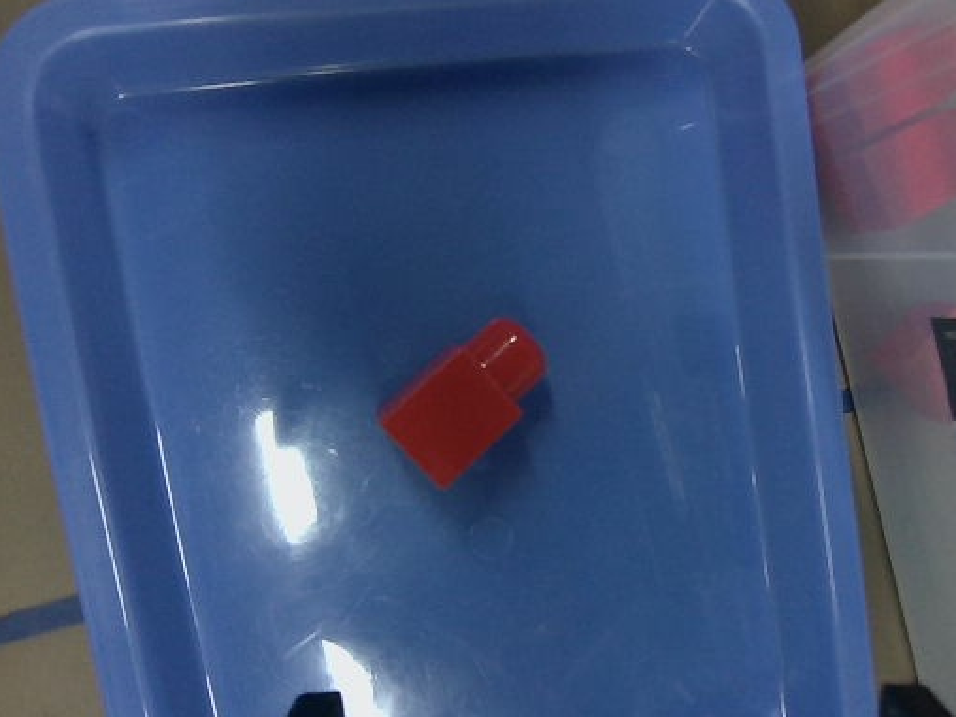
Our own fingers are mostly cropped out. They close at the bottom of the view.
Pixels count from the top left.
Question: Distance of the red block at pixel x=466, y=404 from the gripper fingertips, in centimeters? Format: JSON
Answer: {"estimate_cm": 13.7}

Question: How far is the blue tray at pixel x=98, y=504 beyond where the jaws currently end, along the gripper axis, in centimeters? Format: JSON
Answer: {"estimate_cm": 9.8}

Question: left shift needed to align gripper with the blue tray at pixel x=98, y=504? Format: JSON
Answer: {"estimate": true}

